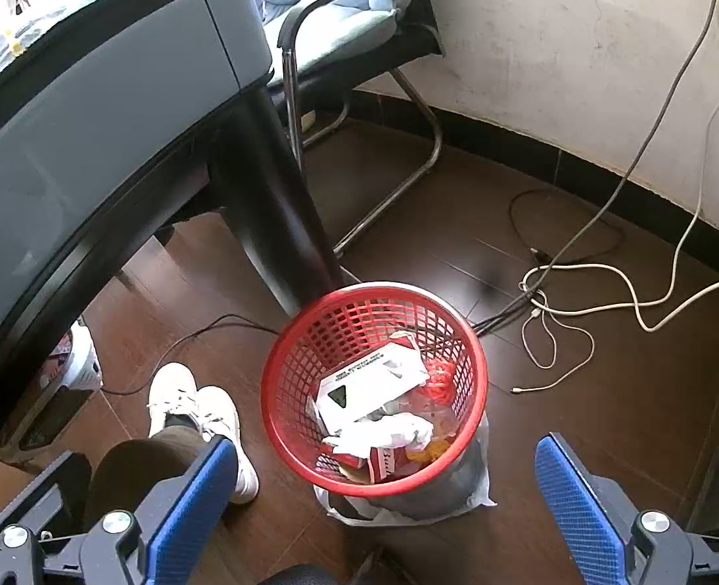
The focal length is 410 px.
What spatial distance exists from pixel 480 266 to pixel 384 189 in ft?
1.206

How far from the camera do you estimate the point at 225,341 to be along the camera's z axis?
930 millimetres

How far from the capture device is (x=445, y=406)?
0.394m

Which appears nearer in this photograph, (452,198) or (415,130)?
(452,198)

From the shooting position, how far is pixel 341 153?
1240mm

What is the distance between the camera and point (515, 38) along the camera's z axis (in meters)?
0.762

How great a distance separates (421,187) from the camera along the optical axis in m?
1.081

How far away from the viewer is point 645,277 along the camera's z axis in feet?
2.576

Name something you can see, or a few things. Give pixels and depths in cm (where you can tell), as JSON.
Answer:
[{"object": "grey table", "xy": [58, 144]}, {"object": "chair", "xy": [347, 12], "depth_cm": 70.9}, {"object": "white card box", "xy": [371, 384], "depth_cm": 39.9}]

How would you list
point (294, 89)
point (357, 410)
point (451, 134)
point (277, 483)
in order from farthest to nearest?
point (451, 134) → point (277, 483) → point (294, 89) → point (357, 410)

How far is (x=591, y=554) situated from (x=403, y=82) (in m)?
1.035

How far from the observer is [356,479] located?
0.371 metres

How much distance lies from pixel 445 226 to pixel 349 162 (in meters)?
0.403

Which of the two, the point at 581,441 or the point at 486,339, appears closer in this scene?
the point at 581,441

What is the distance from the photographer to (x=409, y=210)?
3.411 feet

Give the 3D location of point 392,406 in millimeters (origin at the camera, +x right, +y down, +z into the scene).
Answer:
(34, 119, 414)

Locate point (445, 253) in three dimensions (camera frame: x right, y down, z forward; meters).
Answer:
(0.203, -0.095, 0.942)

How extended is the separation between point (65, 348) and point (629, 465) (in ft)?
3.385
